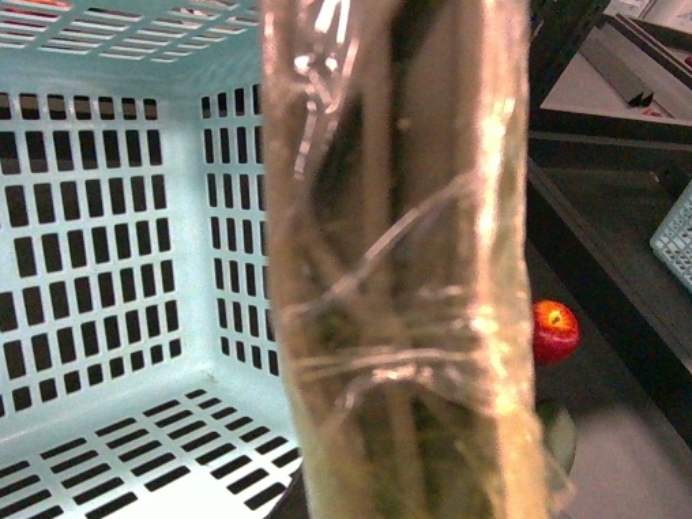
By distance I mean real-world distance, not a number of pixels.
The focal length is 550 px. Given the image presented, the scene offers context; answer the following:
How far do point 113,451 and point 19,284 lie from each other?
0.102m

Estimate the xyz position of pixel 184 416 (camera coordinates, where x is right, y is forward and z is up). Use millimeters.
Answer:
(-96, 321, -94)

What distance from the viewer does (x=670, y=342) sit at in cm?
76.5

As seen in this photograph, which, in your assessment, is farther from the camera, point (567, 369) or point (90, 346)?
point (567, 369)

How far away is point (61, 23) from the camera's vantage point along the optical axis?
8.31 inches

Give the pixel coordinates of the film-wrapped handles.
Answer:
(403, 293)

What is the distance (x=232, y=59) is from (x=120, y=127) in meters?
0.078

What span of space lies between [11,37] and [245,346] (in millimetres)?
203

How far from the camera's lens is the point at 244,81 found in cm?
28.9

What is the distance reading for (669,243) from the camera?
3.174 ft

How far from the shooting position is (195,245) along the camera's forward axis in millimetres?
340

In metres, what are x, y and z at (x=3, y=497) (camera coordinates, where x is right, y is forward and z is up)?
(-0.167, 0.258, -0.116)

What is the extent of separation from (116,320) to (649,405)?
0.722m

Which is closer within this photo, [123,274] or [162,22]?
[162,22]

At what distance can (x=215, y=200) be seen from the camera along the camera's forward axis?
1.118ft

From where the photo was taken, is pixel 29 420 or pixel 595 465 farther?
pixel 595 465

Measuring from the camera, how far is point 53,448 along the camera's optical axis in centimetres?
29.4

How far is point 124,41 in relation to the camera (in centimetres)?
24.2
